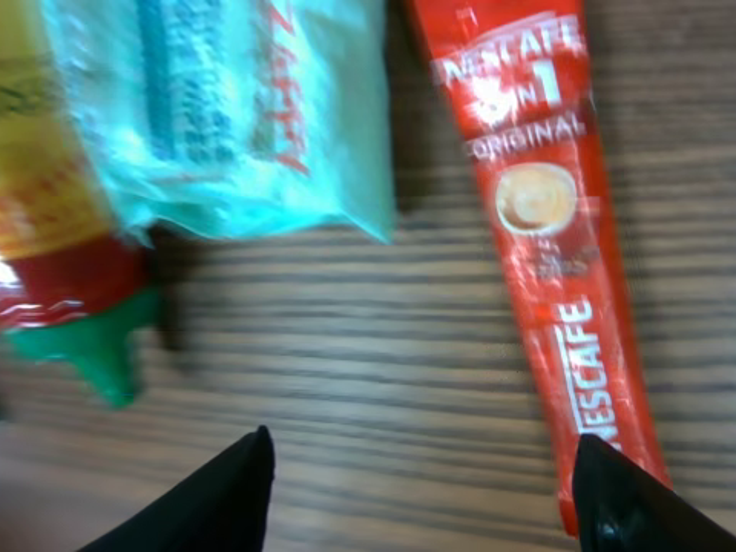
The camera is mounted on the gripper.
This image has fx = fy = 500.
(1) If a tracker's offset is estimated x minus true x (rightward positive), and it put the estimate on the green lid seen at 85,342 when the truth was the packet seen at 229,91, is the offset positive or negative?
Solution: negative
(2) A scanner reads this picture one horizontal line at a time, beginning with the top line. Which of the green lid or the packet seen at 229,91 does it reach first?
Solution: the packet
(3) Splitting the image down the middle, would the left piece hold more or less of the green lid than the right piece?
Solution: more
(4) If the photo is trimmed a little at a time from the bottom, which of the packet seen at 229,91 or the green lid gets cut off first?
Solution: the green lid
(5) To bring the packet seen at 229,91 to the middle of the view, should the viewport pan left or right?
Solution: left
